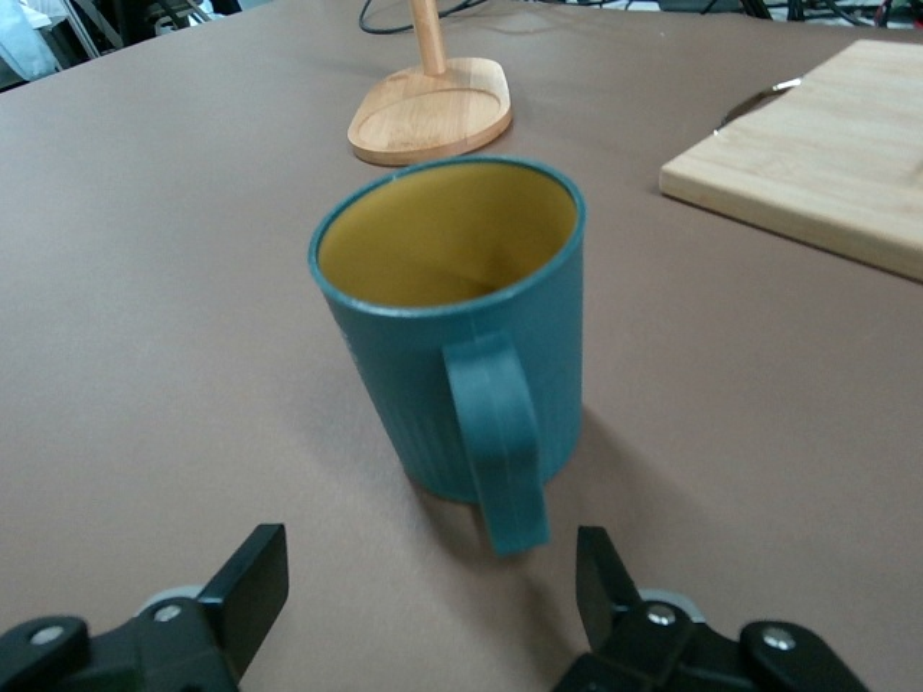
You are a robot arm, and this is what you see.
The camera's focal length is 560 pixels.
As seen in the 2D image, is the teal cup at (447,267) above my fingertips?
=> yes
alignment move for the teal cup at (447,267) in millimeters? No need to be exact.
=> 3 millimeters to the right, then 90 millimeters up
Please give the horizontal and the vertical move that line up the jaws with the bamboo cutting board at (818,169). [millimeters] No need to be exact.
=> 201 millimeters to the right, then 149 millimeters up
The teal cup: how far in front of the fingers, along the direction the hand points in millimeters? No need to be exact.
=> 62 millimeters
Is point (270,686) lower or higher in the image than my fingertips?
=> lower
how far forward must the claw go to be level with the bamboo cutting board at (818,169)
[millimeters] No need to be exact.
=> 149 millimeters
